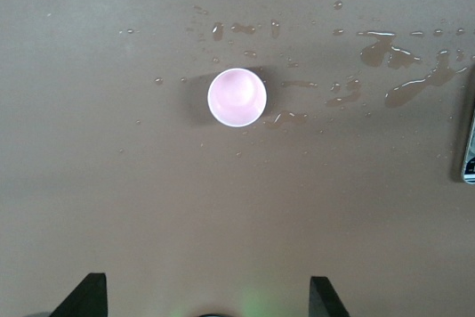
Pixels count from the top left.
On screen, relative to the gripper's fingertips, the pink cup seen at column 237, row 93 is higher.
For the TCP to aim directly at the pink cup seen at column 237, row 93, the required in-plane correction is 2 centimeters to the right and 13 centimeters up.
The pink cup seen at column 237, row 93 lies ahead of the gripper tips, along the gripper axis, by 34 centimeters.
